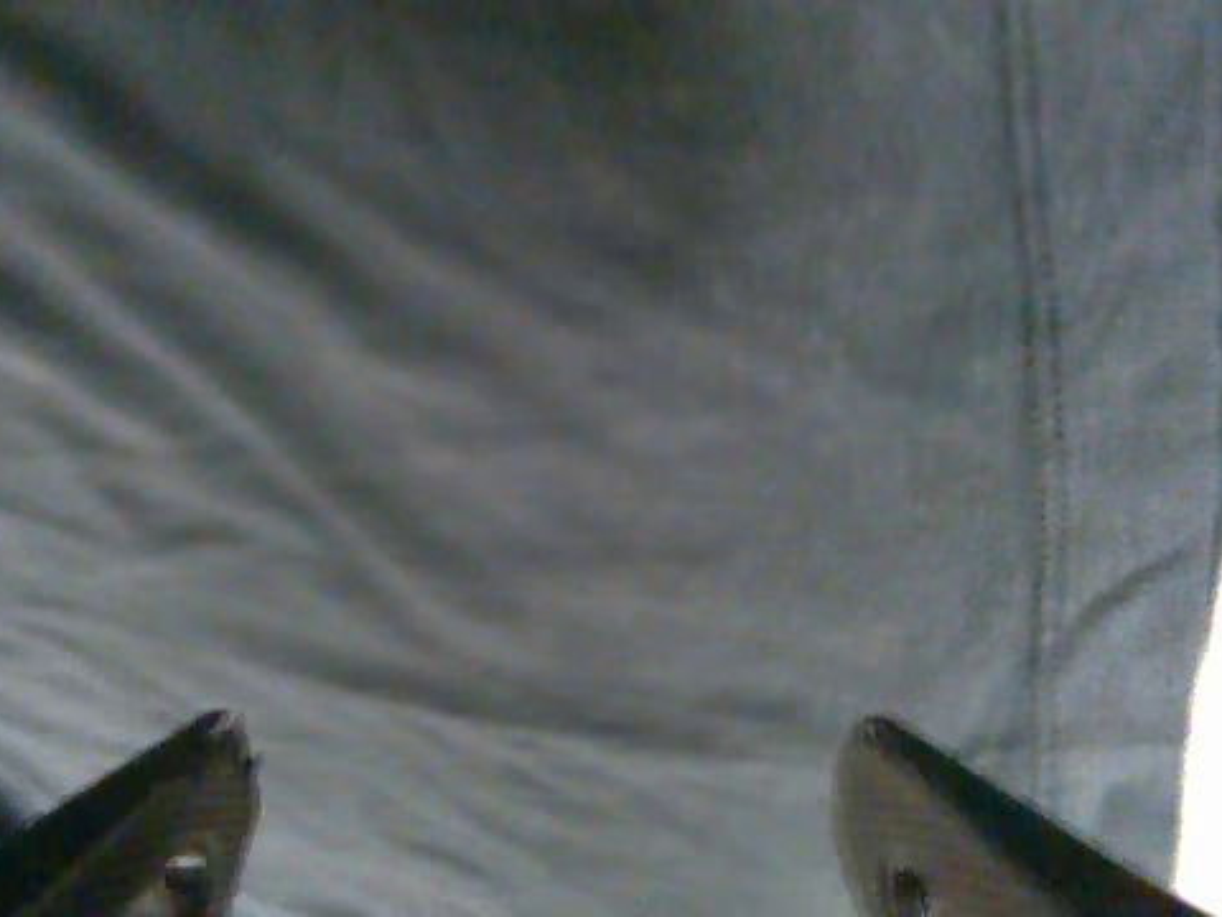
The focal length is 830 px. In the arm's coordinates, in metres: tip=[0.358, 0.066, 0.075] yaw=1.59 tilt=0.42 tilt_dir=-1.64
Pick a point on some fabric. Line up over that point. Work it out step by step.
Fabric: pixel (548, 393)
Where the gripper would land: (721, 477)
Gap right in the picture ≈ -0.039 m
Gap up in the picture ≈ 0.013 m
Picture right, in the arm's axes = (cos(yaw), sin(yaw)) = (cos(1.59), sin(1.59)) = (-0.019, 1.000)
Picture up, in the arm's axes = (-sin(yaw), cos(yaw)) = (-1.000, -0.019)
Move = gap right · picture right + gap up · picture up = -0.039 · (-0.019, 1.000) + 0.013 · (-1.000, -0.019) = (-0.012, -0.039) m
New position = tip + move = (0.358, 0.066) + (-0.012, -0.039) = (0.346, 0.027) m
Length of the move = √((-0.012)² + (-0.039)²) = 0.041 m
Already lined up (within 0.02 m)? 0.041 ≥ 0.02, so no
